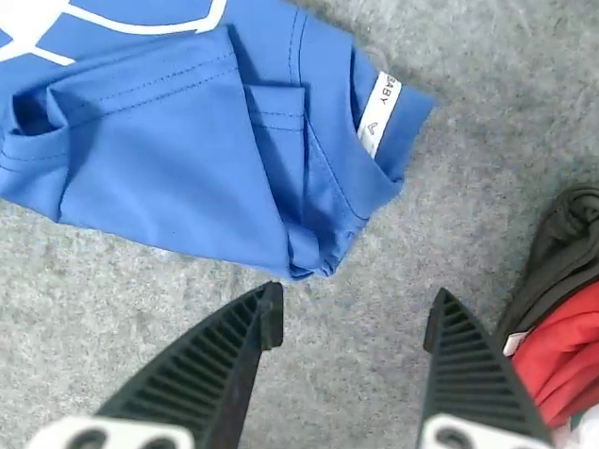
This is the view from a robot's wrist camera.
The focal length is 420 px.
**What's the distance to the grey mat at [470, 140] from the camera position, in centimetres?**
The camera is 20.0 cm from the grey mat at [470, 140].

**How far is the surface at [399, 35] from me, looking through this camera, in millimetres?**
Its depth is about 186 mm.

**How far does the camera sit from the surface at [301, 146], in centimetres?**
The surface at [301, 146] sits about 19.0 cm away.

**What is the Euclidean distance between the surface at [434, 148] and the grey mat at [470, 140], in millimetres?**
Roughly 17 mm in a straight line.

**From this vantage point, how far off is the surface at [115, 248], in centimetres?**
Around 21.3 cm.

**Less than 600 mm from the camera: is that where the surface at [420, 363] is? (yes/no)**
Yes.

